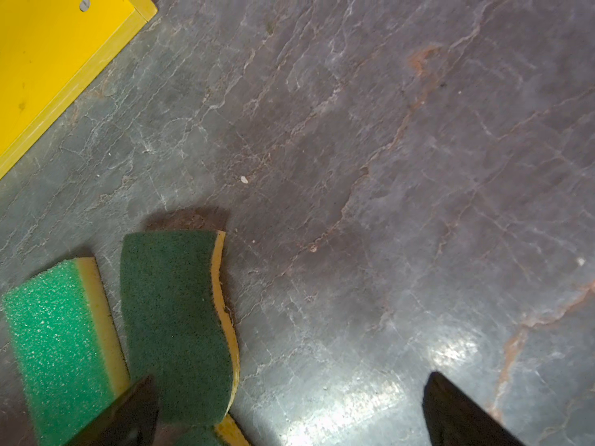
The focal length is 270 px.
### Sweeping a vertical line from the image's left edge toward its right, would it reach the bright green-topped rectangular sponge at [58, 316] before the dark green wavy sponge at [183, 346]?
yes

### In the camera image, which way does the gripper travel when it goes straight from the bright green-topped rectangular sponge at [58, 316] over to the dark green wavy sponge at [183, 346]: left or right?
right

